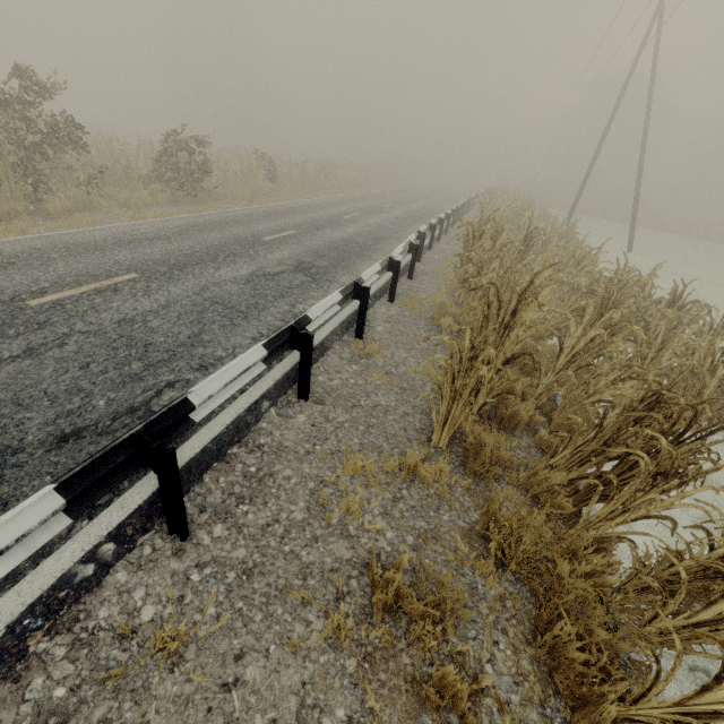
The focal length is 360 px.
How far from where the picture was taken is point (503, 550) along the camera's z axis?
10.1 feet

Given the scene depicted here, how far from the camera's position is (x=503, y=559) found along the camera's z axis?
2.88 m

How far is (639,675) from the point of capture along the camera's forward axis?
8.46ft

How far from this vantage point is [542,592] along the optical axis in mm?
2658

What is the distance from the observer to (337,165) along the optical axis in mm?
29469

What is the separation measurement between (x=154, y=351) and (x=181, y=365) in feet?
1.58

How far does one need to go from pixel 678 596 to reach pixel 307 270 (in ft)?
24.9

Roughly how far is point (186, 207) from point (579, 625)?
1577cm

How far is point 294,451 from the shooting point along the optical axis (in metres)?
3.72

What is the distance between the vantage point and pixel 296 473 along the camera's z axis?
3.48m

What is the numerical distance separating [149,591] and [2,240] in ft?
28.6

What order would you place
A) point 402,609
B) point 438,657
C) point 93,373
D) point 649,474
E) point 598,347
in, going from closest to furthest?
point 438,657
point 402,609
point 649,474
point 93,373
point 598,347

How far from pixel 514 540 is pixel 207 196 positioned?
17.7 m

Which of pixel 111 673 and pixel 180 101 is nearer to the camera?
pixel 111 673

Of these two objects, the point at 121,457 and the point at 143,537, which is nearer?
the point at 121,457

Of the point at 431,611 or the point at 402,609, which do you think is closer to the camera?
the point at 431,611

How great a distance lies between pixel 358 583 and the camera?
268 centimetres

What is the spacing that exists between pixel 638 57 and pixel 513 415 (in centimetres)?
2405

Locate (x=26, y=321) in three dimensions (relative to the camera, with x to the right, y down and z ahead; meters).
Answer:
(-4.28, -0.51, 4.62)

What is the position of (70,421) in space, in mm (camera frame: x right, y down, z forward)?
(-2699, 550, 3354)

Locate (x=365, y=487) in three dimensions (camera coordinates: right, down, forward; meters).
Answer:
(0.04, 1.19, 3.46)

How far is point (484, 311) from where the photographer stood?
392 centimetres

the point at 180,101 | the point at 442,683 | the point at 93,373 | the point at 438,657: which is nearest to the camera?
the point at 442,683
